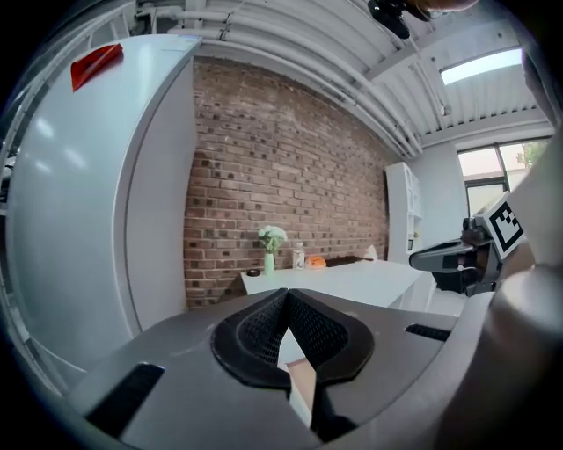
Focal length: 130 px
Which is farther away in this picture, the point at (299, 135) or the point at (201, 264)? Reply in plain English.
The point at (299, 135) sits farther back.
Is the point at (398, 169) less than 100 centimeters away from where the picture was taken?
No.
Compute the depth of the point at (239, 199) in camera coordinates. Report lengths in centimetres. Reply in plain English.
76.4 centimeters.
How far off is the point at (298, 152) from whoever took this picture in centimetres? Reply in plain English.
Close to 94.9 centimeters.
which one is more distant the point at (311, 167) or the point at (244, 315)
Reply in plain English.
Looks like the point at (311, 167).
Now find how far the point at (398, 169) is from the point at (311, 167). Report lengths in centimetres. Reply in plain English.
Roughly 130.9 centimeters in a straight line.
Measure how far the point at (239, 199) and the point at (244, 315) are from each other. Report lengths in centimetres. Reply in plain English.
They're about 77.1 centimeters apart.
